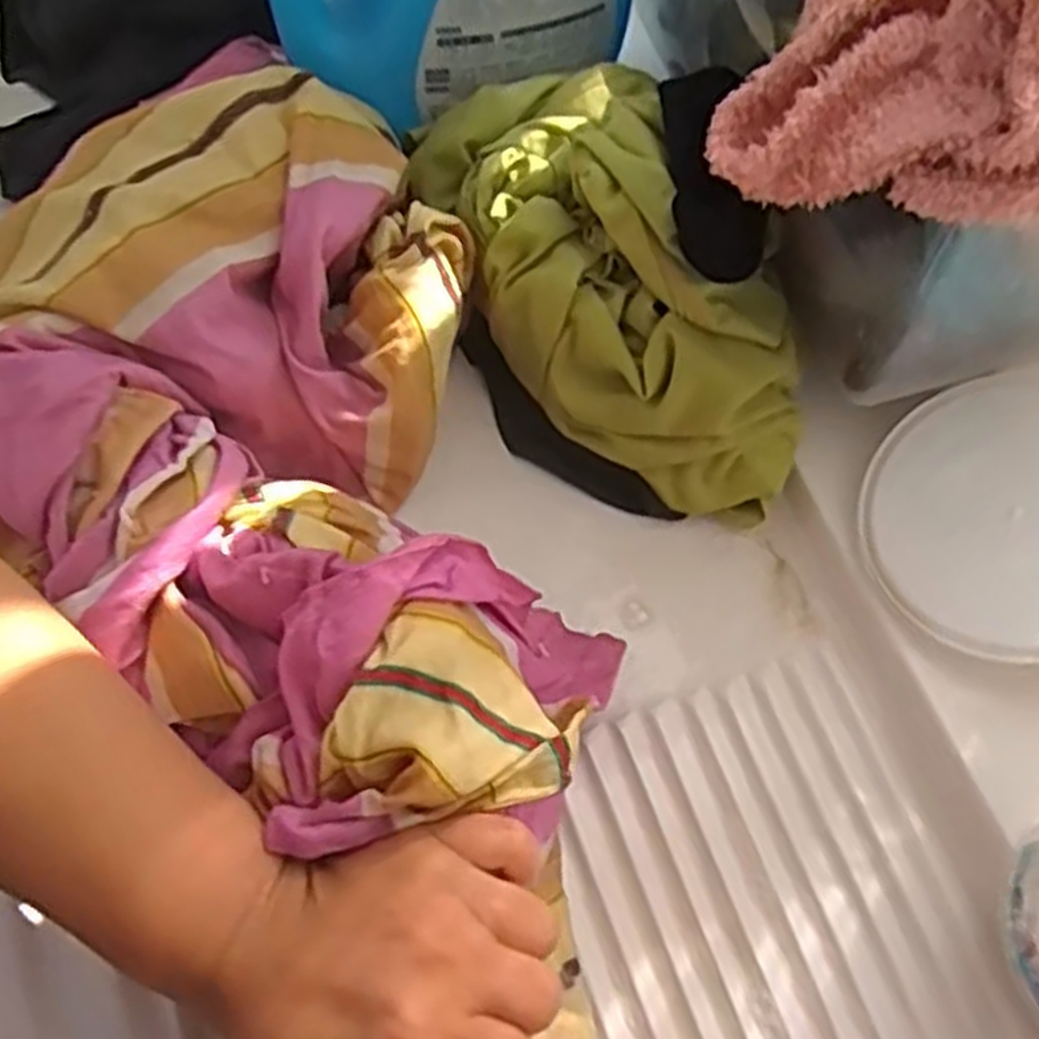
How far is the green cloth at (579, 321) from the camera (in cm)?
44.9
